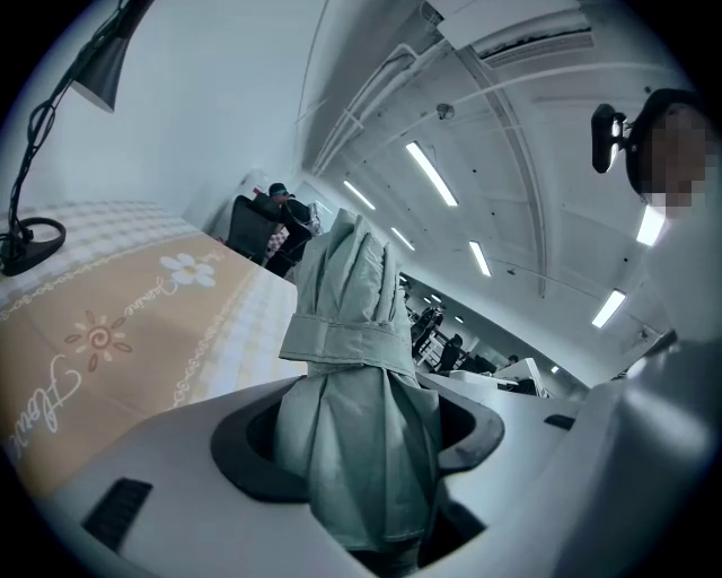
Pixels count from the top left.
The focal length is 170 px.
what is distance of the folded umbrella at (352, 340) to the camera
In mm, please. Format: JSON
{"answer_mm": 91}
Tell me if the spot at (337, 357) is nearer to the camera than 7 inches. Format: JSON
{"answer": true}
